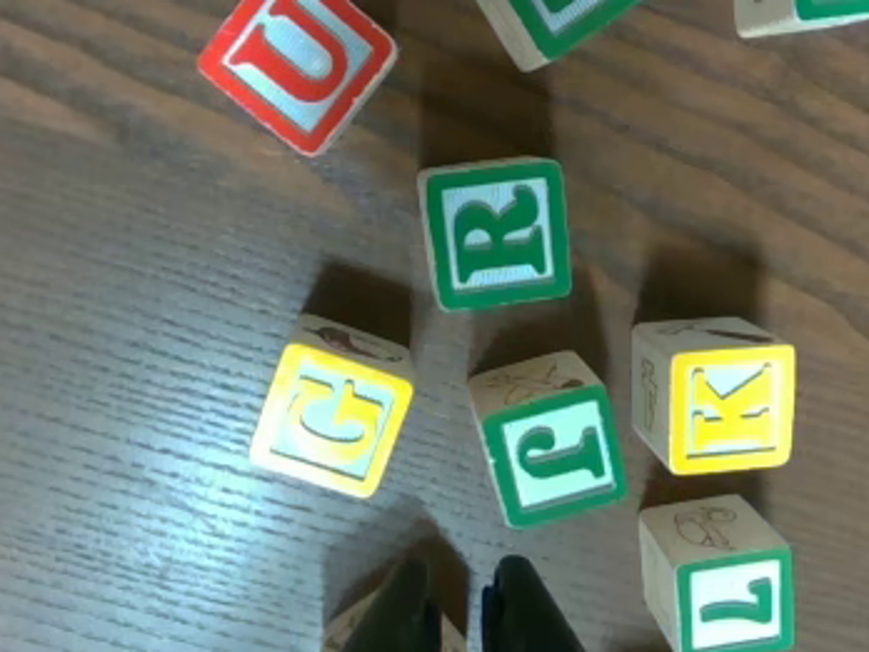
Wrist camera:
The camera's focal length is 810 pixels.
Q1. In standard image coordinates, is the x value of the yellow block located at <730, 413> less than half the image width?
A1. no

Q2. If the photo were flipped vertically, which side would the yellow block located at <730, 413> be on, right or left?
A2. right

